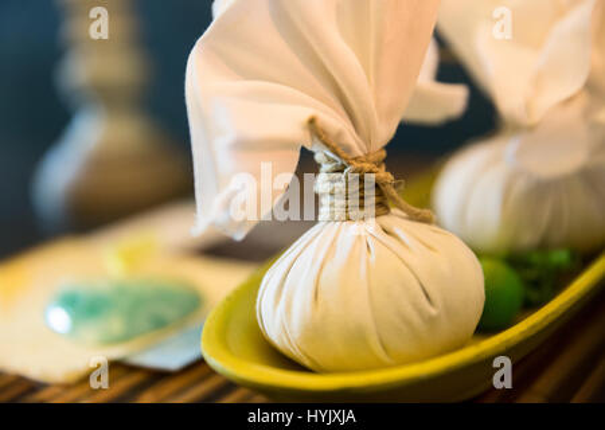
[request] In this picture, how far from the camera is the knotted string? No need to be exact.
[reply] around 40 centimeters
[request] Between the white cloth compress ball seen at (370, 296) and the green soap piece seen at (118, 309), what's closest to the camera?
[reply] the white cloth compress ball
[request] Estimate depth: the green lime. No need to be exact.
[reply] around 44 centimeters
[request] Depth reading at the spot at pixel (495, 156)? No need to be exact.
[reply] around 51 centimeters
[request] the depth at the spot at pixel (344, 86)? No need to be exact.
[reply] around 39 centimeters
